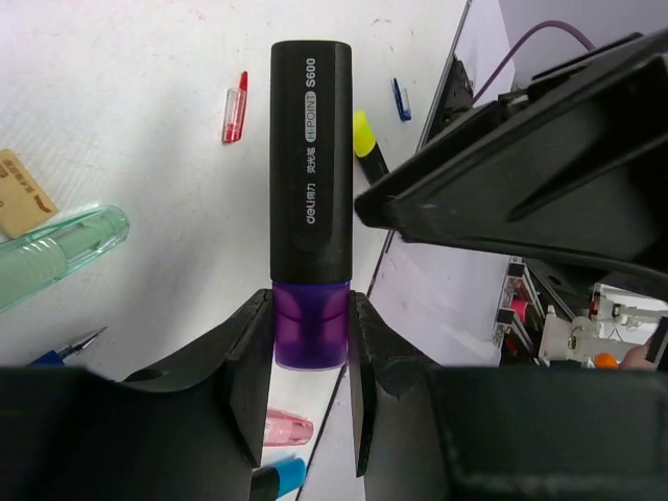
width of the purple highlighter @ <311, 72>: 26 mm
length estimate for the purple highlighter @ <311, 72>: 103 mm
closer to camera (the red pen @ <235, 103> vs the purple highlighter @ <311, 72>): the purple highlighter
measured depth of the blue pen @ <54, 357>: 198 mm
